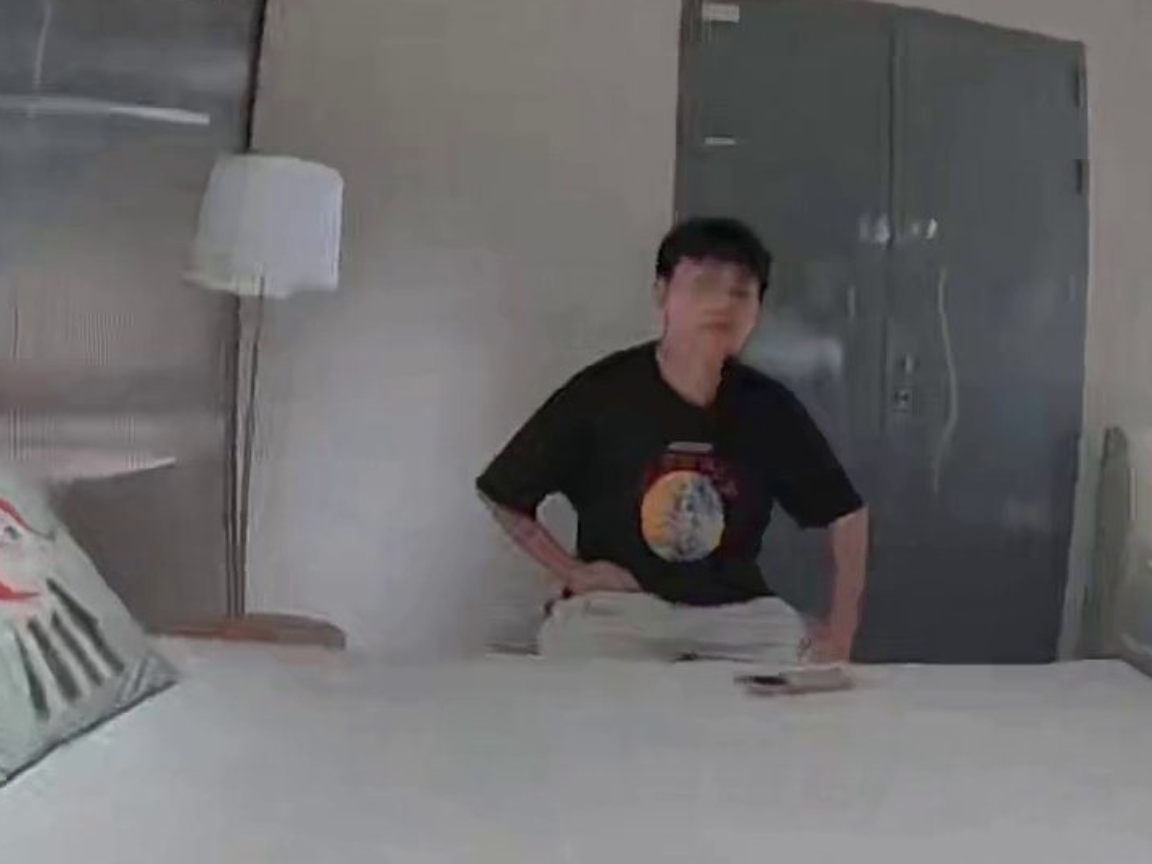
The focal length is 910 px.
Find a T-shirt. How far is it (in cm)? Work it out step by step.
Position in the image: (673, 481)
Endpoints: (623, 566), (748, 367)
Size in the image = √((748 − 623)² + (566 − 367)²) = 235 px
True size ≈ 43.0 cm
Depth = focal length × true size ÷ size in the image = 910 × 43.0 ÷ 235 = 166.5 cm
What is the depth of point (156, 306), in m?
2.144
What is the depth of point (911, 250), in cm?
277.2
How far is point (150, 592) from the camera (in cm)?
219.0
